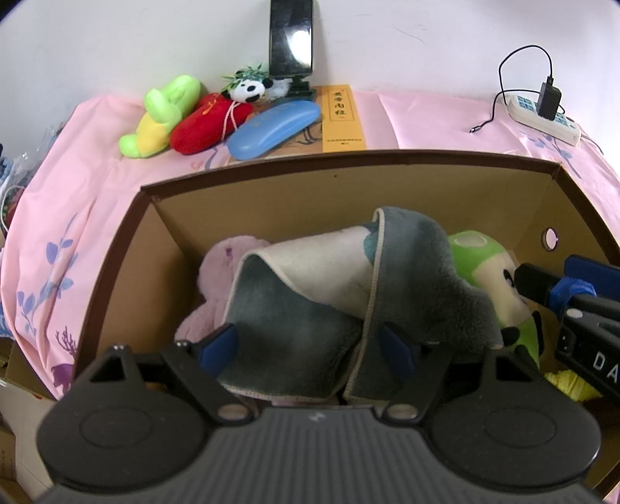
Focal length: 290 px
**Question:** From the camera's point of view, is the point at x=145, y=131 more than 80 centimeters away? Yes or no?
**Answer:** No.

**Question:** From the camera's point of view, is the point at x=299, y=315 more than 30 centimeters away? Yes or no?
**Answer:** No.

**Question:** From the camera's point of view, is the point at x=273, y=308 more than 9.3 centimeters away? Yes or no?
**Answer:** Yes.

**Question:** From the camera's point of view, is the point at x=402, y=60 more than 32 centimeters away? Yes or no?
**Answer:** Yes.

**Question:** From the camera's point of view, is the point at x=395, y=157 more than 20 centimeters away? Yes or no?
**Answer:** No.

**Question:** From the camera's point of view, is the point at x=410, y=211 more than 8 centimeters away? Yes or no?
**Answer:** Yes.

